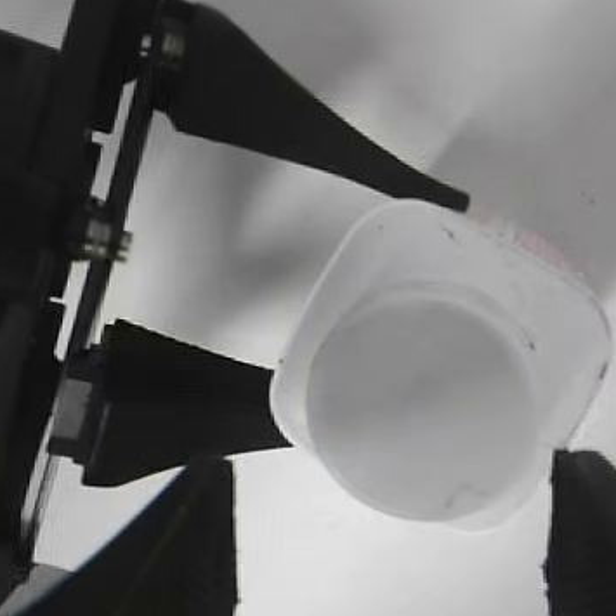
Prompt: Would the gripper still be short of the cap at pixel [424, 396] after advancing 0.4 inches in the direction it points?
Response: Yep.

